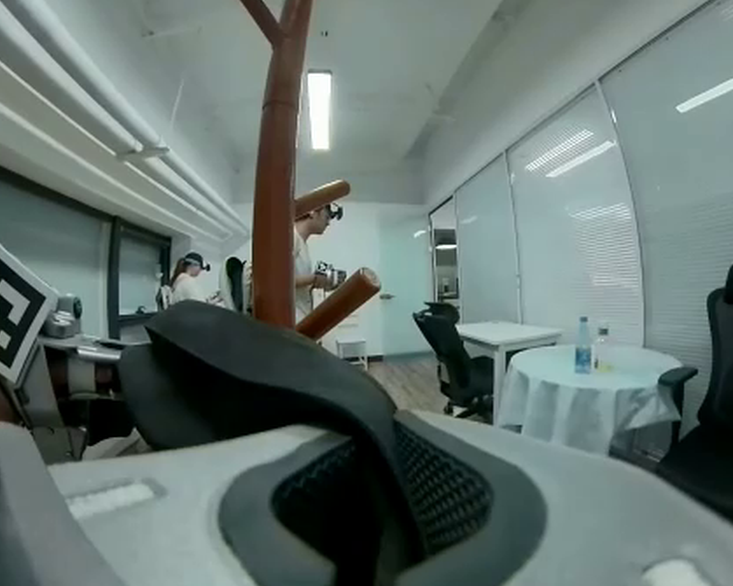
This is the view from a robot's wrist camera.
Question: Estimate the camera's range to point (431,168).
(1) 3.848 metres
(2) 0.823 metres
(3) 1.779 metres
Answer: 1

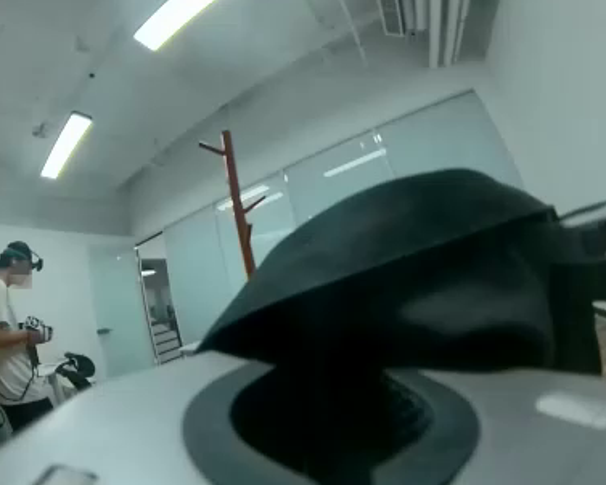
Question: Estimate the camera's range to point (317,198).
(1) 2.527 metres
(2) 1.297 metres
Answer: 1

